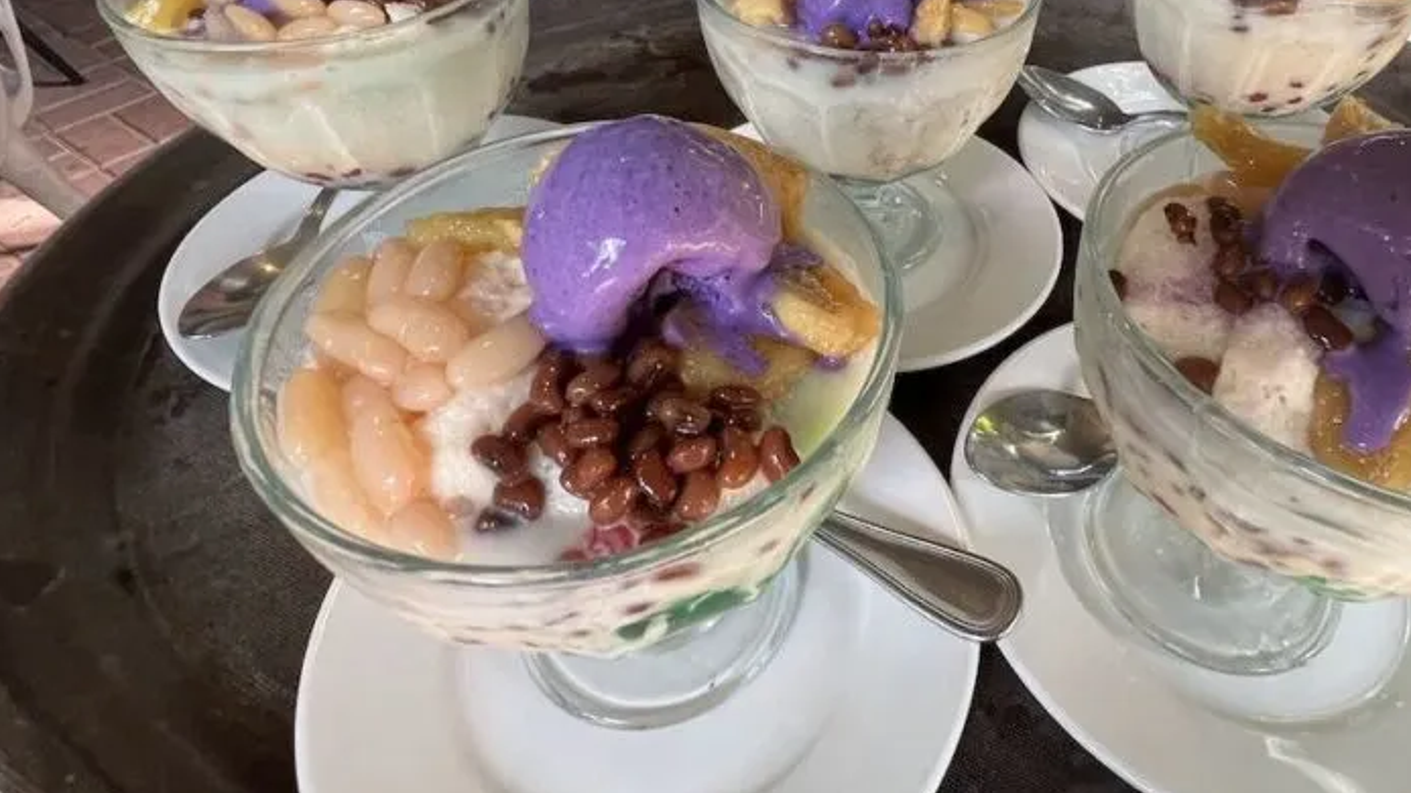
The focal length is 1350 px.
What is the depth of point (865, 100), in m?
0.36
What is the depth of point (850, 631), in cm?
26.7
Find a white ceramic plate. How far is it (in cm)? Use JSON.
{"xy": [251, 236], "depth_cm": 37.2}
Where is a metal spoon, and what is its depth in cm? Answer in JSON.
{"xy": [930, 576], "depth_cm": 26.3}
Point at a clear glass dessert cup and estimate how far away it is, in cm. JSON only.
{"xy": [629, 596], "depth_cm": 22.2}
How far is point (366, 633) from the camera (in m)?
0.26
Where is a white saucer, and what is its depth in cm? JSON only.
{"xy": [1283, 771], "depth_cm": 24.9}
